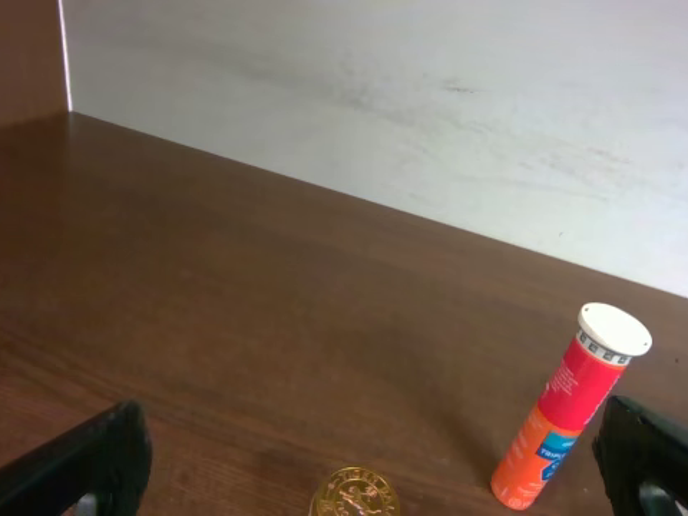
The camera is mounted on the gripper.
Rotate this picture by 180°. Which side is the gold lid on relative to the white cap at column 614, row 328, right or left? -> right
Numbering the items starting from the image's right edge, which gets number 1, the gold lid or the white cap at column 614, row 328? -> the white cap
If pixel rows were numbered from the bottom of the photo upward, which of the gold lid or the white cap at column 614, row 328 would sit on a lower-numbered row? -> the gold lid
